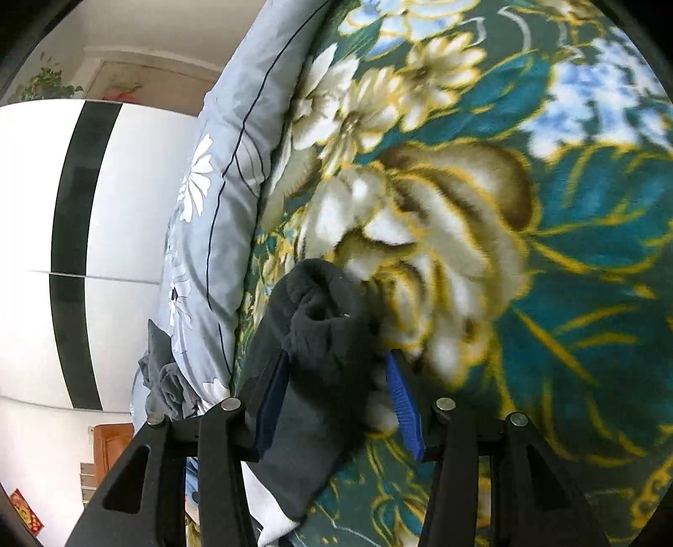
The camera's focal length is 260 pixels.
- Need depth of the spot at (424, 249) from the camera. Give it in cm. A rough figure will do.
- 12 centimetres
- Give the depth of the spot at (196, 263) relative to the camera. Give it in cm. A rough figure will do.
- 28 centimetres
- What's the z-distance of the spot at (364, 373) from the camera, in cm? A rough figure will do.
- 13 centimetres
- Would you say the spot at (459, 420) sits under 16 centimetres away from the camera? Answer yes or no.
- yes
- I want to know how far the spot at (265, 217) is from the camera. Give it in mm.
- 260 millimetres
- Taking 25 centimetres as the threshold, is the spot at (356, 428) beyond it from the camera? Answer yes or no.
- no
